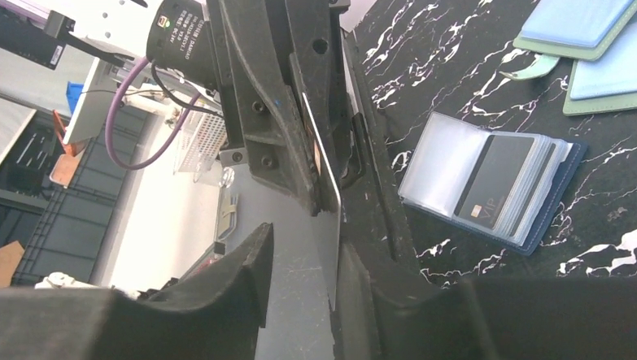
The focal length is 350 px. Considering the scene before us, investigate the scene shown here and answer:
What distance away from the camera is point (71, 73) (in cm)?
255.0

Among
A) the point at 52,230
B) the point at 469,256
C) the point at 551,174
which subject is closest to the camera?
the point at 551,174

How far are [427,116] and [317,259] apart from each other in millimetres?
262

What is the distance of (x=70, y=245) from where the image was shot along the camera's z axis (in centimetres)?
197.3

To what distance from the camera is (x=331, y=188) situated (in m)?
0.133

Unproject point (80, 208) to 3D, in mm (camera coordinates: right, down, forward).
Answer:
(-1467, 175, 2113)

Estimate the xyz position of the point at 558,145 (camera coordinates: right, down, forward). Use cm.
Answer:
(19.7, -2.9, 29.2)

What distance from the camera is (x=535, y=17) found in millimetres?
355

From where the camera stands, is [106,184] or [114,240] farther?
[106,184]

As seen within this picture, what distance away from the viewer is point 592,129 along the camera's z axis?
0.291 metres

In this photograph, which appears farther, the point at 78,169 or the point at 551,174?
the point at 78,169

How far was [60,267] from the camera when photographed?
1.882 m

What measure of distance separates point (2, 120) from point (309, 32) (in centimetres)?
301.7

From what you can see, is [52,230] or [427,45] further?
[52,230]

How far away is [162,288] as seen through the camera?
1.137 metres

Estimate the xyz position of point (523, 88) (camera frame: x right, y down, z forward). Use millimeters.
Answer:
(205, -92, 356)

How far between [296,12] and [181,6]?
0.118 m

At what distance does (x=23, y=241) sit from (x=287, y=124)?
2605 mm

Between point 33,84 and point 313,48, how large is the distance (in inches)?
120.56

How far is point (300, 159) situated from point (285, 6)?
0.084 metres

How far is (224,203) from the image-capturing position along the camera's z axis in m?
0.965

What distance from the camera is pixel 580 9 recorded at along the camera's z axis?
0.315m

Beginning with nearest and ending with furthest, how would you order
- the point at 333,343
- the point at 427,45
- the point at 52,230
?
1. the point at 333,343
2. the point at 427,45
3. the point at 52,230
